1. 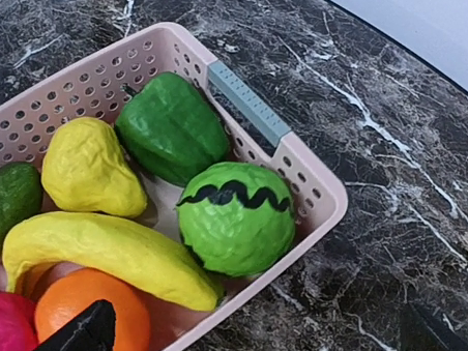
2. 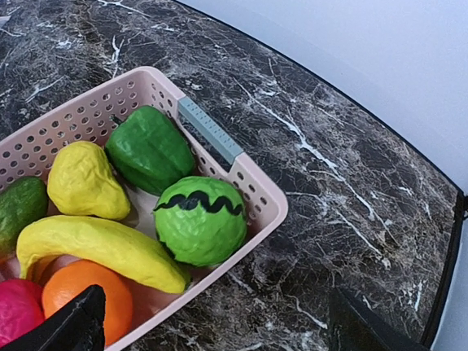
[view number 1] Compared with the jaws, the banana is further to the left in the image.
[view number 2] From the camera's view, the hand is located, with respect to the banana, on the right.
